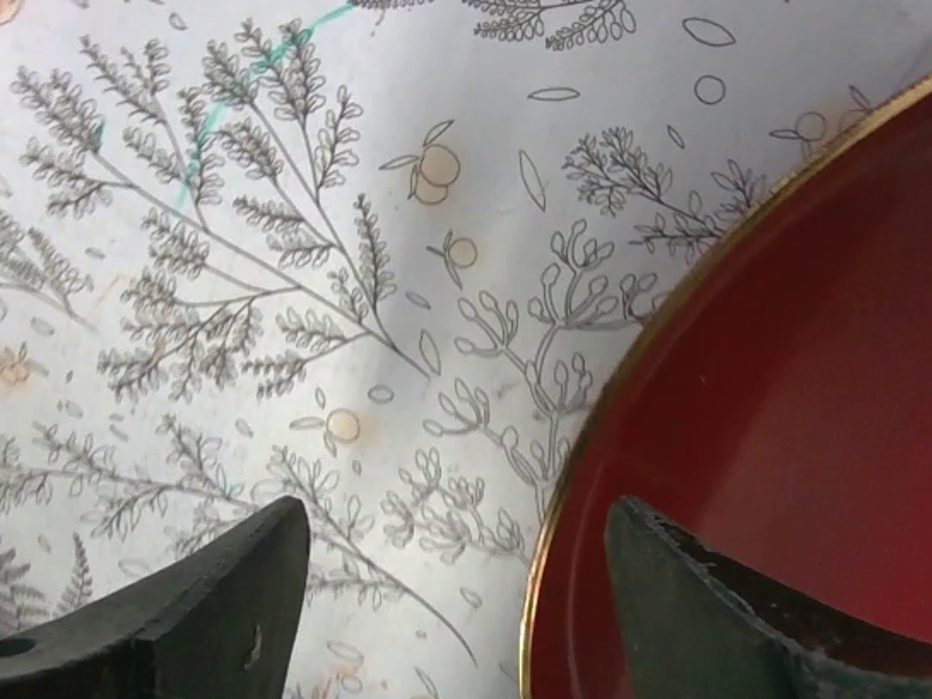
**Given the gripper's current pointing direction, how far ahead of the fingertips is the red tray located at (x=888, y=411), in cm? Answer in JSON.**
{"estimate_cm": 2.6}

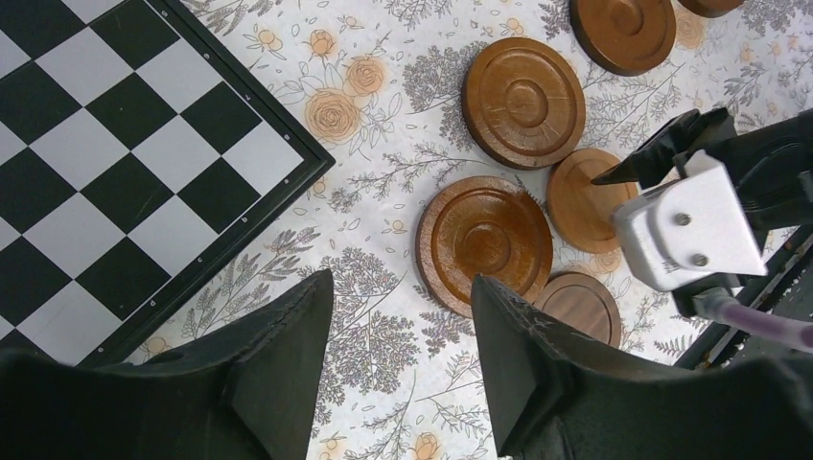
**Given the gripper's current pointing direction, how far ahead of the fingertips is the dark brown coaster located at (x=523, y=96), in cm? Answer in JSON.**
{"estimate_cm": 22.3}

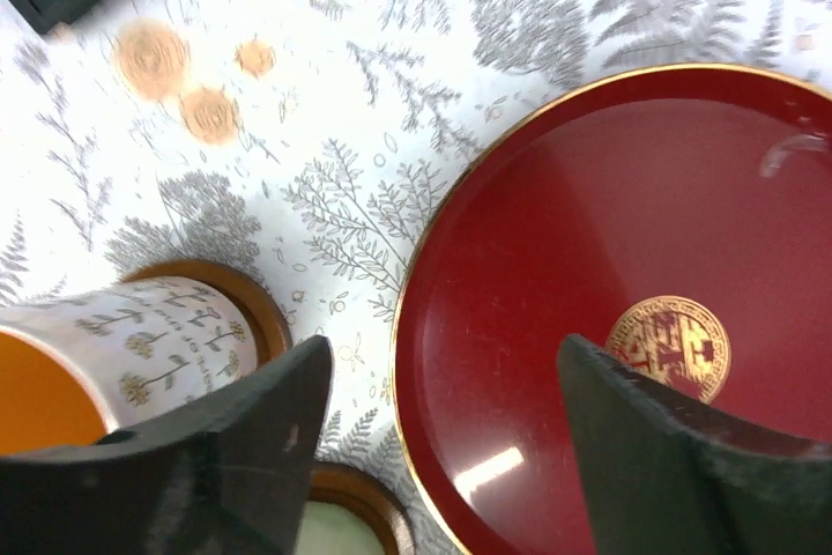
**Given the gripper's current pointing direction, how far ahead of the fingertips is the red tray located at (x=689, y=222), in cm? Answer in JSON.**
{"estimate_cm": 11.4}

